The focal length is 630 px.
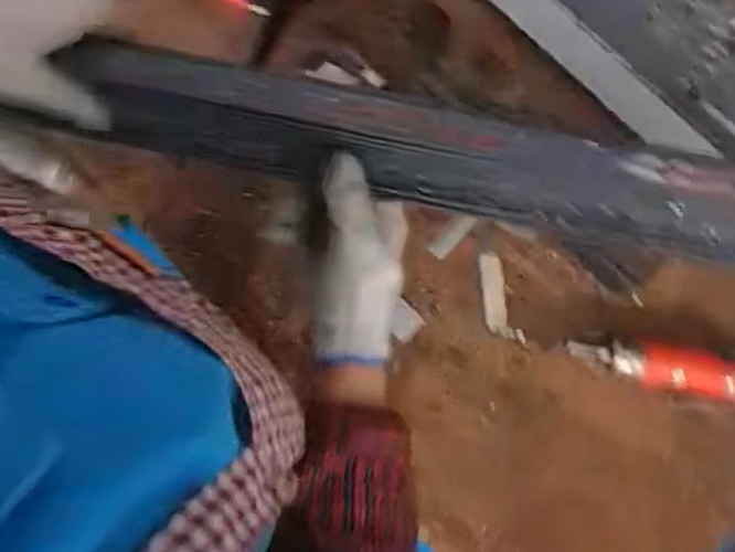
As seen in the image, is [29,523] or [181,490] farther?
[181,490]

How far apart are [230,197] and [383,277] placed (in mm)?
275

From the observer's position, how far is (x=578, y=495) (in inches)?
23.56

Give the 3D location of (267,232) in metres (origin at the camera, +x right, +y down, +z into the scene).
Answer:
(-0.101, -0.044, 0.641)

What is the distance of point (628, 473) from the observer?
0.606 meters

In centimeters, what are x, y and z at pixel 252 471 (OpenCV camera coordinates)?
(-4.9, 8.3, 26.7)

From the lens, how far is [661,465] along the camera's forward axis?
1.982ft

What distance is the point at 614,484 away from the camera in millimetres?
602

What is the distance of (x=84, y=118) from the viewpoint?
16.21 inches

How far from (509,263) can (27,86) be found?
452mm

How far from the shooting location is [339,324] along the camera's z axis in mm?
421

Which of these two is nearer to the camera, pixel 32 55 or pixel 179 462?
pixel 179 462

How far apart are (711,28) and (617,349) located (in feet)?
0.929

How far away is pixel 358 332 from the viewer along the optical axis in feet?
1.404

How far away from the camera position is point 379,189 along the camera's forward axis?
45.1 centimetres

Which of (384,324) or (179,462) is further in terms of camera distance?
(384,324)

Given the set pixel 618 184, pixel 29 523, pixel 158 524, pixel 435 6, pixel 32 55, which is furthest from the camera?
pixel 435 6

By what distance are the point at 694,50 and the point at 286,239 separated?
38.9cm

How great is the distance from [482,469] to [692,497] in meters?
0.195

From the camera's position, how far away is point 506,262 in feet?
2.133

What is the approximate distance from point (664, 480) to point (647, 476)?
0.051ft

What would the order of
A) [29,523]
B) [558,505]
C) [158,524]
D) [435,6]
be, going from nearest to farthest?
[29,523], [158,524], [558,505], [435,6]

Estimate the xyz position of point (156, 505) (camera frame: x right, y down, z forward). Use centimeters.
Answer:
(-7.1, 7.7, 21.3)
